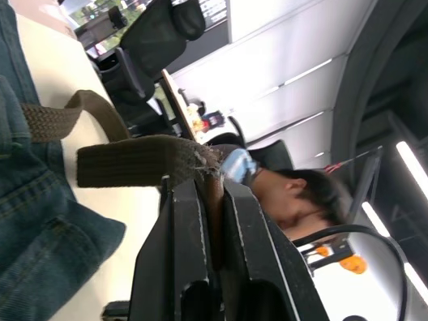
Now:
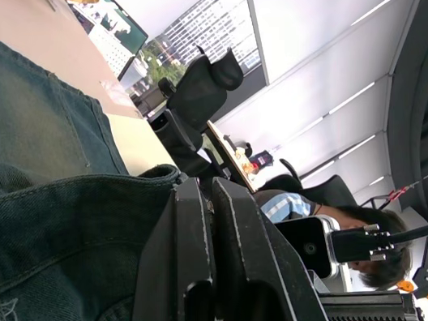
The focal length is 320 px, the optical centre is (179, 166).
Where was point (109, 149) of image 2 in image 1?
[8, 49]
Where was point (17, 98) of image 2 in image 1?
out of view
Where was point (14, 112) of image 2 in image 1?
out of view
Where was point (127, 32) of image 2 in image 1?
out of view
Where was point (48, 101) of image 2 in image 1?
out of view
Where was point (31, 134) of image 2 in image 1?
out of view
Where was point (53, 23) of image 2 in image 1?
out of view
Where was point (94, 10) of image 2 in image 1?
out of view
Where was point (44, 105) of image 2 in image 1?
out of view
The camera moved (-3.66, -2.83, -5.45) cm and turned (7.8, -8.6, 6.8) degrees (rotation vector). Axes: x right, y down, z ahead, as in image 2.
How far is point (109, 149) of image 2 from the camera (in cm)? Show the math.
Same point in image 1: (8, 49)
Lens distortion: small
Corrected for the turn = (8, 49) rotated by (-7.8, 8.6, -6.8) degrees = (61, 118)
Shift in x = 61 − 109 = -48 px
Pixels from centre = 61 − 179 = -118 px
Depth = (focal length × move right − pixels from centre × move ahead) ÷ shift = (320 × (-3.66) − (-118) × (-5.45)) ÷ (-48) = (-1171.2 − 643.1) ÷ (-48) = -1814.3 ÷ (-48) = 37.8 cm
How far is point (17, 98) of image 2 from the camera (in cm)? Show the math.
Same point in image 1: out of view, so can't triangulate
Depth ≈ 27.2 cm
